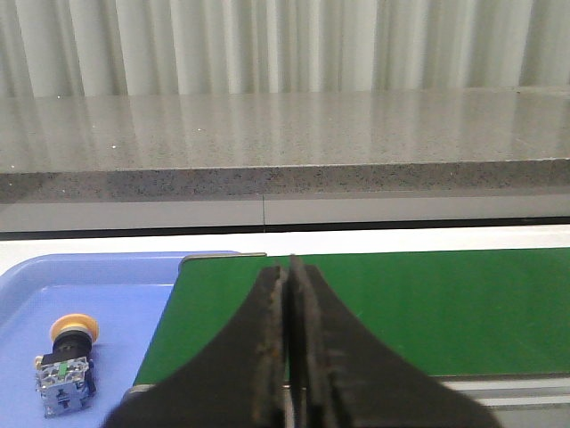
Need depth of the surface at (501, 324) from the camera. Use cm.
Depth: 30.3 centimetres.
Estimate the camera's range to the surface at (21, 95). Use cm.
Approximately 106.0 centimetres.
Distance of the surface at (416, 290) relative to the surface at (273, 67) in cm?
Just about 82.1 centimetres.
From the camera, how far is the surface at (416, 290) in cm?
The camera is 34.3 centimetres from the surface at (416, 290).
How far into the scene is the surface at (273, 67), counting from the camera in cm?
Maybe 105.8 centimetres.
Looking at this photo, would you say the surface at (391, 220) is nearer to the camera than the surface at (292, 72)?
Yes.
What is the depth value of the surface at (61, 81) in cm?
106.4 centimetres, roughly.
